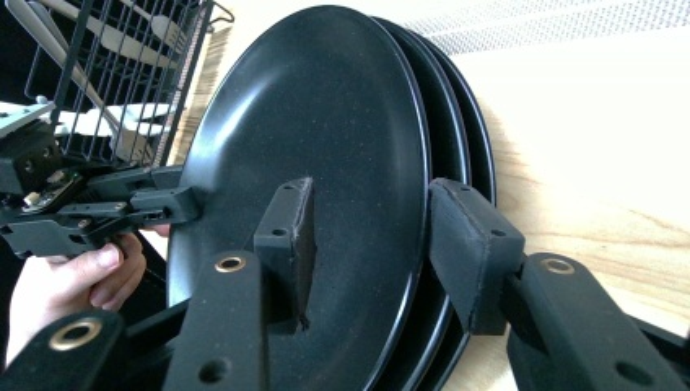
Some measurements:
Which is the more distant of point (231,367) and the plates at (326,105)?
the plates at (326,105)
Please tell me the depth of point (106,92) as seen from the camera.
approximately 36.2 cm
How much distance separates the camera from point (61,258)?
approximately 24.5 cm
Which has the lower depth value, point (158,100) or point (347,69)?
point (347,69)
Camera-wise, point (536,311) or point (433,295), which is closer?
point (536,311)
